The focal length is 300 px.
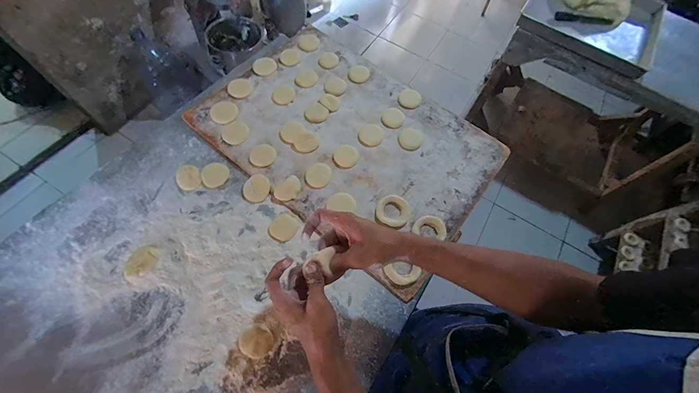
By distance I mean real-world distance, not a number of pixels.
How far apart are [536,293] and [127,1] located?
6.954 feet

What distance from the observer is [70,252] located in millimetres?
515

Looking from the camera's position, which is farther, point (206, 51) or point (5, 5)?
point (206, 51)

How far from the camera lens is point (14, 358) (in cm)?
43.9

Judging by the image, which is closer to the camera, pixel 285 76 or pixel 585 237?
pixel 285 76

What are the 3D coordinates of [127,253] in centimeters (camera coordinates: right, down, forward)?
(-38.6, 10.0, 52.0)

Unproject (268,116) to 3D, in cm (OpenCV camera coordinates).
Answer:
(-17.8, -17.6, 66.0)

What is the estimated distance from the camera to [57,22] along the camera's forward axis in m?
1.334

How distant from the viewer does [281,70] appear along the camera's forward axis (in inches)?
28.78

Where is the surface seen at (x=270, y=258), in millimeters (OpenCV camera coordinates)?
(-142, 110, 536)

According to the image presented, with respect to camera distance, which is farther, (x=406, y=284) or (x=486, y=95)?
(x=486, y=95)

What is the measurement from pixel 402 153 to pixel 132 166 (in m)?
0.542

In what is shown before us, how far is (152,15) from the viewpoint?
65.04 inches

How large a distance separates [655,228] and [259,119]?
165.7 centimetres

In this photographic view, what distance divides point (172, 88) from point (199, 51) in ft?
0.862

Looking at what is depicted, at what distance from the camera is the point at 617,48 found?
3.864ft

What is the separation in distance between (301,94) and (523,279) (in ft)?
1.878

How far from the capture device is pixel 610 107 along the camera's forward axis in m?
1.699

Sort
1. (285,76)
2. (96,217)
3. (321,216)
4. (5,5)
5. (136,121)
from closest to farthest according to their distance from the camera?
(321,216) < (96,217) < (285,76) < (5,5) < (136,121)

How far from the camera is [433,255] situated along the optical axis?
15.36 inches

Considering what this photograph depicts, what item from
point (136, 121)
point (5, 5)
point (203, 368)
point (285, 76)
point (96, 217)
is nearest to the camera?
point (203, 368)

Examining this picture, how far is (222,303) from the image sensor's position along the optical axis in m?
0.486

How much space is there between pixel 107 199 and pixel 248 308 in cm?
34.7
